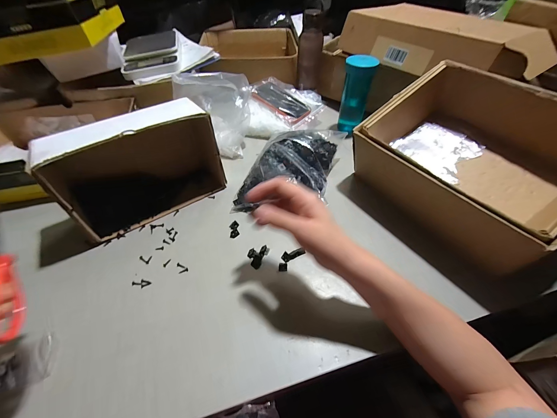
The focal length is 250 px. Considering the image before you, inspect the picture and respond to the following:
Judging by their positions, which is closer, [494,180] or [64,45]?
[494,180]

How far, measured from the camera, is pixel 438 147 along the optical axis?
486mm

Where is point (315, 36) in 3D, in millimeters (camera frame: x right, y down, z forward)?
(95, -437, 634)

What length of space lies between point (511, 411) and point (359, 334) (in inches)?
6.02

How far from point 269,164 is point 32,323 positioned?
1.422 ft

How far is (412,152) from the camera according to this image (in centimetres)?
48.1

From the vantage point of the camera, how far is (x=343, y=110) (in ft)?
2.12

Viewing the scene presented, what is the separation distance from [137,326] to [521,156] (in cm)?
68.6

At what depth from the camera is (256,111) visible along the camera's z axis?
25.76 inches

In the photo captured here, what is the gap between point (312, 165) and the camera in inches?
20.23

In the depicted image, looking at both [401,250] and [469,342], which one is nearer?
[469,342]

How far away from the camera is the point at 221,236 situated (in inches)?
17.84

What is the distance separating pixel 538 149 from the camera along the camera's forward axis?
0.42 m

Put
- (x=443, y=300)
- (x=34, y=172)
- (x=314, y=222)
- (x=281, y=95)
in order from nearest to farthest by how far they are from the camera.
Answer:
(x=314, y=222) → (x=34, y=172) → (x=443, y=300) → (x=281, y=95)

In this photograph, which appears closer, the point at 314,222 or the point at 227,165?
the point at 314,222

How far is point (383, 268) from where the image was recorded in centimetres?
29.1

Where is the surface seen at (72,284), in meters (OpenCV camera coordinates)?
(-0.323, 0.118, 0.393)

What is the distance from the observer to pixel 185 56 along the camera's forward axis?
69.9cm

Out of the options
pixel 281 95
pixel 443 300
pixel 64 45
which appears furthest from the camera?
pixel 281 95

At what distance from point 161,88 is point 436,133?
2.054ft

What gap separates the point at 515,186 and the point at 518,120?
112mm

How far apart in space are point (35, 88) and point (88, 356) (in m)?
0.62

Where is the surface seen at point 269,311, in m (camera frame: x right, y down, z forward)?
(-0.013, 0.147, 0.359)
